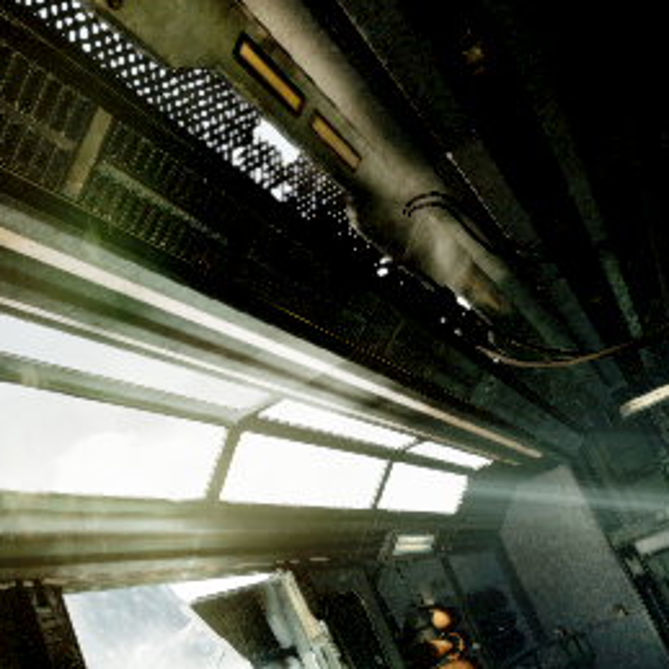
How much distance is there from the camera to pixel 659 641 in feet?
47.5

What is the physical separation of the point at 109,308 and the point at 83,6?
1.35 meters

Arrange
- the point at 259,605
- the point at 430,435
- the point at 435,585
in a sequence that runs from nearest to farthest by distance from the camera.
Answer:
1. the point at 259,605
2. the point at 430,435
3. the point at 435,585

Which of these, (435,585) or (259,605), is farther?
(435,585)

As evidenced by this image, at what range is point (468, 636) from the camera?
1157 centimetres

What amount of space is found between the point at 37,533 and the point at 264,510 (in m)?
2.78

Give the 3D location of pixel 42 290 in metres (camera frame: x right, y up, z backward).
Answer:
(-1.24, 0.19, -3.42)

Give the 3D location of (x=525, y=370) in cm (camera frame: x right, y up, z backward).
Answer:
(210, -50, -1034)

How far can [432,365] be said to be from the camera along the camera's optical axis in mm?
7371

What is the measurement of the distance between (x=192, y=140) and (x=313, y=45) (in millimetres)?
780

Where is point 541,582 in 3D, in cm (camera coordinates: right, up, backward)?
(355, -446, -1529)

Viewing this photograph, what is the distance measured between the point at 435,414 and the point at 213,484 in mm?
3011

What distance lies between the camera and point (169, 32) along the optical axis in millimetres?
3239

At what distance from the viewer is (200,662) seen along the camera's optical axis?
23.0m

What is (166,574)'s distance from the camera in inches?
225

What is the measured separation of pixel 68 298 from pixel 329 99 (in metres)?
1.66

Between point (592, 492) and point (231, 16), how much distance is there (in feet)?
44.1

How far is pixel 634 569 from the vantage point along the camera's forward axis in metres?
14.9

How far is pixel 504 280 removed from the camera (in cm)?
778

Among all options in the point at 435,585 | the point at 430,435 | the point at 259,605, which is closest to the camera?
the point at 259,605

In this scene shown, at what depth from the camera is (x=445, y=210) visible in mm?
6049
